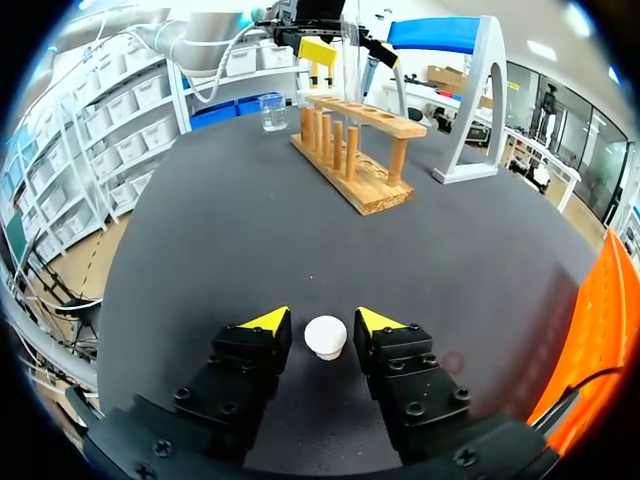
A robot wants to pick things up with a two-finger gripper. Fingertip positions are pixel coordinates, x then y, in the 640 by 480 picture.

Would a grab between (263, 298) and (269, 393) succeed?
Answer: No

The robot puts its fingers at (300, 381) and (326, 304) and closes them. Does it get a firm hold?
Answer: Yes

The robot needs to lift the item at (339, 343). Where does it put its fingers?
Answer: [[289, 347], [362, 340]]

